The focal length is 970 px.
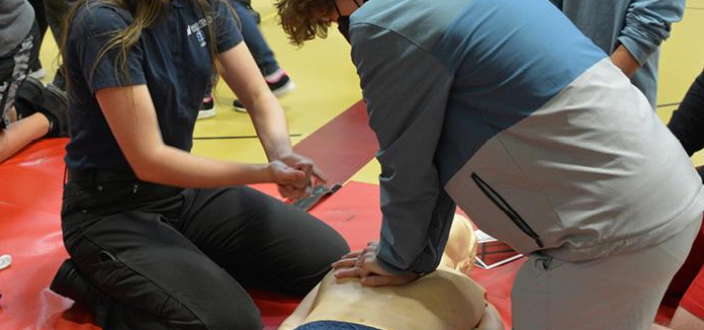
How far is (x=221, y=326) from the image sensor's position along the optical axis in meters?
2.33

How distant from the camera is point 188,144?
8.60ft

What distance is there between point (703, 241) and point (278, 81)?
2249 mm

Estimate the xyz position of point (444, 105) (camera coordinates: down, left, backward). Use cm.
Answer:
(-11, -18, -186)

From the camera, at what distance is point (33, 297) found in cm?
266

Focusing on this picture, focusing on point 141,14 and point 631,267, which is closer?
point 631,267

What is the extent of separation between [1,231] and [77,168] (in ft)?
2.18

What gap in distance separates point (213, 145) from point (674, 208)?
225 cm

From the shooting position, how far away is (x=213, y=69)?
269cm

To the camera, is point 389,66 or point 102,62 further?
point 102,62

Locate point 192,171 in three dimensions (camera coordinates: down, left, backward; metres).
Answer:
(0.02, 0.39, -2.35)

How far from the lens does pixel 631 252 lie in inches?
74.2

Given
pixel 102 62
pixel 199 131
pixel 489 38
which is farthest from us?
pixel 199 131

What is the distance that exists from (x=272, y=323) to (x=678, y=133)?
1.27 metres

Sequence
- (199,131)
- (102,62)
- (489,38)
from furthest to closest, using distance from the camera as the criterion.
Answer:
(199,131)
(102,62)
(489,38)

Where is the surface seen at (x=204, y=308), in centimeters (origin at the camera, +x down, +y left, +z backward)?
(35, 36, -235)

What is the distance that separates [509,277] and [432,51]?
1.16m

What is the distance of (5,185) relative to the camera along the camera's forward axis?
333cm

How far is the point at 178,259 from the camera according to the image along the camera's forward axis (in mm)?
2430

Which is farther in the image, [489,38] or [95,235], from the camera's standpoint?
[95,235]

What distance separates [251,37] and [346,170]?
0.92 metres

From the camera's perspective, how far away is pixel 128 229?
2.46 metres

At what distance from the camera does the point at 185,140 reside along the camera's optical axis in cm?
259
